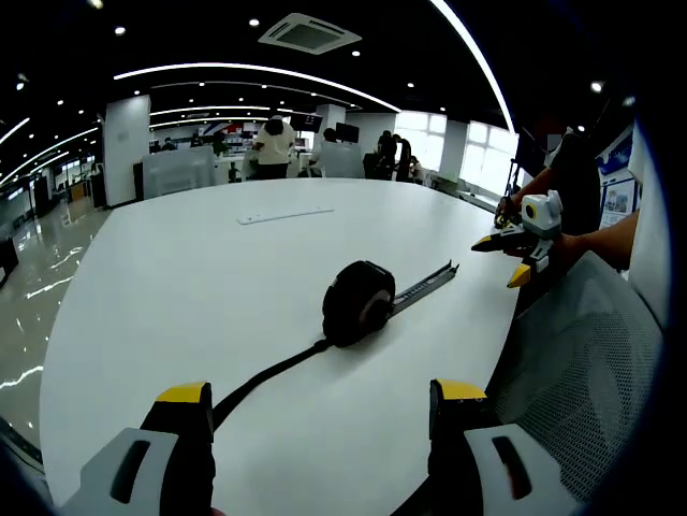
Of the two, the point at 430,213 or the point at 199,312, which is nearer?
the point at 199,312

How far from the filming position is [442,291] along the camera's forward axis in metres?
0.362

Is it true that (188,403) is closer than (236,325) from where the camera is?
Yes

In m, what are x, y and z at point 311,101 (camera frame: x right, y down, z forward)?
(-0.591, -5.188, 5.555)

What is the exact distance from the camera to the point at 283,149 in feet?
8.739

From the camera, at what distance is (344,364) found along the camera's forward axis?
223mm

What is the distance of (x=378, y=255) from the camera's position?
1.484 feet

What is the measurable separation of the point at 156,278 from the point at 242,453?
0.303 meters

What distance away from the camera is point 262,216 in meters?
0.576

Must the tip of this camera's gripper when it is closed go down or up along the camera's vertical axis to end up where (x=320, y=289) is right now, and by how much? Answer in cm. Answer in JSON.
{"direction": "up", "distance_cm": 3.3}

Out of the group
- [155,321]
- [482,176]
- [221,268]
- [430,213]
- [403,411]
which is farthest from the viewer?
[482,176]

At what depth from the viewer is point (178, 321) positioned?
0.768ft

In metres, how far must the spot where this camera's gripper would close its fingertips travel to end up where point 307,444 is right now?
0.089

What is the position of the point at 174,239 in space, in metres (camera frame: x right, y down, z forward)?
(-0.349, -0.073, 0.420)

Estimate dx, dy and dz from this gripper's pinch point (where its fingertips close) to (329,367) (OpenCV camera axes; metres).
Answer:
(-0.006, 0.038, 0.103)

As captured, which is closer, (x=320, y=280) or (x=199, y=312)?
(x=199, y=312)

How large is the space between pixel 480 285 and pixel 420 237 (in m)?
0.235

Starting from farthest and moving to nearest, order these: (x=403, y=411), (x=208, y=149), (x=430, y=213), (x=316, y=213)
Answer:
(x=208, y=149)
(x=430, y=213)
(x=316, y=213)
(x=403, y=411)

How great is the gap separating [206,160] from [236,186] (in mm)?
456

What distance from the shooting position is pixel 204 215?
56.0cm

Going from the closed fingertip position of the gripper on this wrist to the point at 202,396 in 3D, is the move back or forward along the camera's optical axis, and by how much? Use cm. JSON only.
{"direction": "back", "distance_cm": 3.8}

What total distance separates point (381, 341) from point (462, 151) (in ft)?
19.495

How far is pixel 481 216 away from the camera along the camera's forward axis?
1.074 meters

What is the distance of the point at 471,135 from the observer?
4.043 meters

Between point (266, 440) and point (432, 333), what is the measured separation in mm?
233

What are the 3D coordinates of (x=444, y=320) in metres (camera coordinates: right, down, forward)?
(0.165, 0.071, 0.298)

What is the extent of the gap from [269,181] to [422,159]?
18.472ft
